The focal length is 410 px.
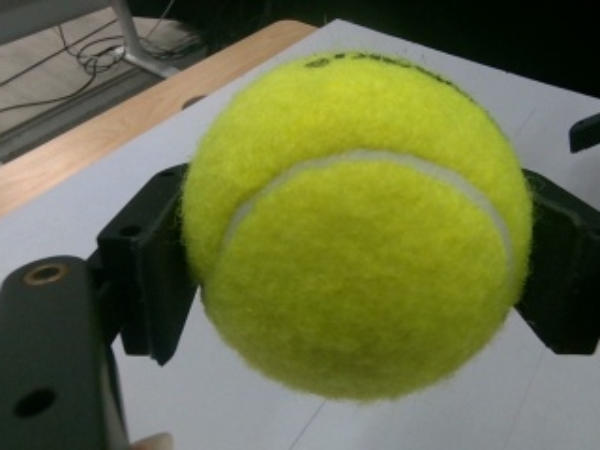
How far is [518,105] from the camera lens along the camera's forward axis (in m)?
0.432

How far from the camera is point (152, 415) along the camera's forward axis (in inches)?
9.07

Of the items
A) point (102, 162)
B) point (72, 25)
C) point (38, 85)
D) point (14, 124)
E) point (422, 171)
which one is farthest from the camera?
point (72, 25)

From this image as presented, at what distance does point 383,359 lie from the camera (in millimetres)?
73

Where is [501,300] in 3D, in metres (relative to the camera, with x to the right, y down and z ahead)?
(0.038, 0.014, 0.074)

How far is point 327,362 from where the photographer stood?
0.075 metres

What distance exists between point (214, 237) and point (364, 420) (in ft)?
0.626

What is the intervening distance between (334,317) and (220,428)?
189mm

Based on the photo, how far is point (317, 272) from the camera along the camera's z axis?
0.068 meters

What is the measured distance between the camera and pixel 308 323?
7.2 cm

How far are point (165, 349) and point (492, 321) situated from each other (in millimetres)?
65

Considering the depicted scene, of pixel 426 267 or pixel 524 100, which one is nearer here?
pixel 426 267

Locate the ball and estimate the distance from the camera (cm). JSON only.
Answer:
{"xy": [355, 220], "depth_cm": 6.5}

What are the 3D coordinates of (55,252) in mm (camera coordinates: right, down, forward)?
(-184, 21, 313)

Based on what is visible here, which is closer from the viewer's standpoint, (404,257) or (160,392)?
(404,257)

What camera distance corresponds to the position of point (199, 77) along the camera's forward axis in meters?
0.528

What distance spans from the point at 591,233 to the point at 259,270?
6.2 cm

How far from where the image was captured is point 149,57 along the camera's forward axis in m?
1.909
